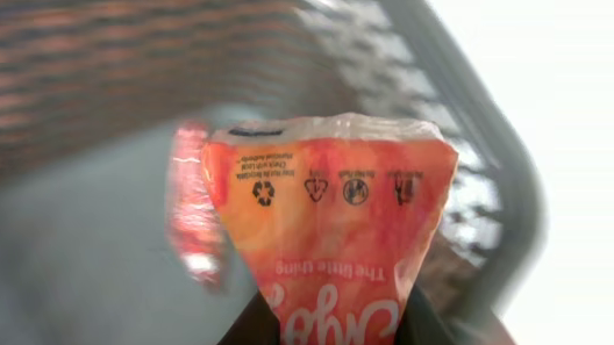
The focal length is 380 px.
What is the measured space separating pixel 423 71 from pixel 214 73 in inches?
8.63

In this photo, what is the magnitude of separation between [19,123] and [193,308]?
0.693 feet

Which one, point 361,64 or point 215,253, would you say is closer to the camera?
point 361,64

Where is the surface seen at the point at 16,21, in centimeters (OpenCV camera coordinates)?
(-16.2, -8.5, 21.9)

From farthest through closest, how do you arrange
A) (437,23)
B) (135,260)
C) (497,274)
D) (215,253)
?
(215,253) > (135,260) > (437,23) > (497,274)

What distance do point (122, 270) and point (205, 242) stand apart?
0.08m

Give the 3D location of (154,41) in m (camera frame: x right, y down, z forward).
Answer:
(-0.118, -0.102, 0.299)

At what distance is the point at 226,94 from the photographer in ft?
1.46

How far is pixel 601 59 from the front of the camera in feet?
1.16

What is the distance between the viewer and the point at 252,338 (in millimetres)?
64

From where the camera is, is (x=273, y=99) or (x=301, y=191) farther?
(x=273, y=99)

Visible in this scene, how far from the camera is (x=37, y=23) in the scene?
0.748 feet

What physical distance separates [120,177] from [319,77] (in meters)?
0.22

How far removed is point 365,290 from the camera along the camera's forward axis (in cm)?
6.9

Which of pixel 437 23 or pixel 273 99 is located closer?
pixel 437 23

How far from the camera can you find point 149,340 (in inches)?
13.66

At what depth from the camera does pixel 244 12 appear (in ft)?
1.10

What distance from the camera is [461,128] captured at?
283mm

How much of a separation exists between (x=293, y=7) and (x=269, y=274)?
0.31 m

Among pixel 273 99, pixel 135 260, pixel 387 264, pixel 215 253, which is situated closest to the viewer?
pixel 387 264

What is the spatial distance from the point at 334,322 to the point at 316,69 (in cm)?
32.1

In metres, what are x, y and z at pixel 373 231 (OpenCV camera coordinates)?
(0.012, 0.011, 0.069)

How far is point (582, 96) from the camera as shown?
1.239 feet
